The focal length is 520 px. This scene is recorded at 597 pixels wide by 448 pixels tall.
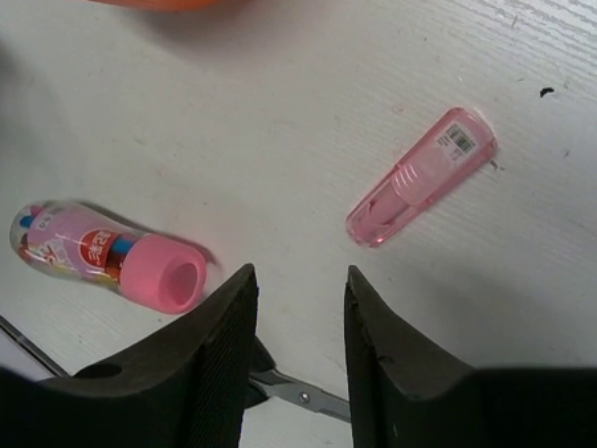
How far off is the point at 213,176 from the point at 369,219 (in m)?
0.104

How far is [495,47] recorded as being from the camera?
22.1 centimetres

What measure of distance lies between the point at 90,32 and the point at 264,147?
0.471 ft

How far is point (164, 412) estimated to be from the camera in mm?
63

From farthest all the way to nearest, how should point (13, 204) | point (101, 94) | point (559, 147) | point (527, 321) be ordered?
point (13, 204) → point (101, 94) → point (527, 321) → point (559, 147)

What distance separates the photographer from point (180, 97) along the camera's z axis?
308mm

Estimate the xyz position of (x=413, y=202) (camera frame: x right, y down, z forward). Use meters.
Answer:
(0.054, -0.010, 0.242)

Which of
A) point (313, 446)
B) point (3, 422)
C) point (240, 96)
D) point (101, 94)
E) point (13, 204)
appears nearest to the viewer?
point (3, 422)

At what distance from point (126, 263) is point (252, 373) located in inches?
3.92

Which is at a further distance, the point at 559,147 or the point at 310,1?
the point at 310,1

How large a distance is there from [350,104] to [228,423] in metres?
0.187

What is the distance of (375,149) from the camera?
257 millimetres

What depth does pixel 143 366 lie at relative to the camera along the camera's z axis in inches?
3.12

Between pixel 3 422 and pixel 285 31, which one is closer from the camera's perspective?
pixel 3 422

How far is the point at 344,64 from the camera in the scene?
0.256 metres

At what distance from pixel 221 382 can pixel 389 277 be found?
182mm

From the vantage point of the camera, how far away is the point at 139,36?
312 mm

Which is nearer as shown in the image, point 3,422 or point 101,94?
point 3,422

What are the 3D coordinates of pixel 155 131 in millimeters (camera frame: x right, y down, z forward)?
(-88, -57, 322)

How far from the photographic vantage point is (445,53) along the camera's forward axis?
232 millimetres

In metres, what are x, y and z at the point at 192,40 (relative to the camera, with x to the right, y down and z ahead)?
(-0.060, -0.104, 0.295)

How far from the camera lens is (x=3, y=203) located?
411 mm

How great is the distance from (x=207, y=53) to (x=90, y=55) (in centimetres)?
9.2
